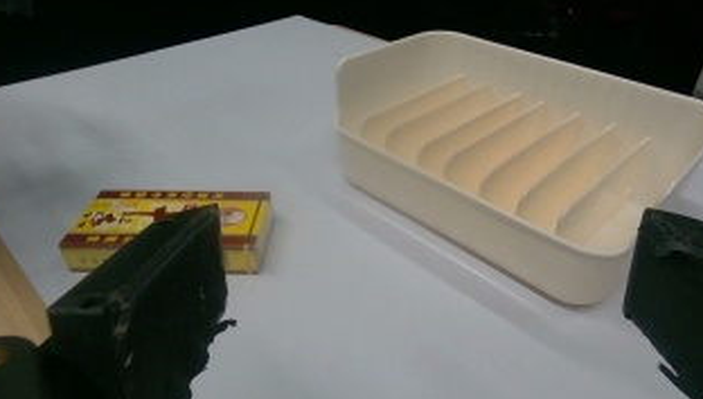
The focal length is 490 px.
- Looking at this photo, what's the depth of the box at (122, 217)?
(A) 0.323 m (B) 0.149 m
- A
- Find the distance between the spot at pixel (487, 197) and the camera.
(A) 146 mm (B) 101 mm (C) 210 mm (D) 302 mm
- D
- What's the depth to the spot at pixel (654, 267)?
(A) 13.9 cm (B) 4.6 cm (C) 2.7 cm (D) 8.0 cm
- D
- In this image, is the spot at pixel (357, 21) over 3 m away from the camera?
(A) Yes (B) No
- B
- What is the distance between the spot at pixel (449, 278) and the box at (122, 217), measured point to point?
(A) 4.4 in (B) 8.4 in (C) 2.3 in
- B
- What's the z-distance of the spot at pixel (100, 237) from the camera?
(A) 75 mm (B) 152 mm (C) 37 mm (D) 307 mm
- D
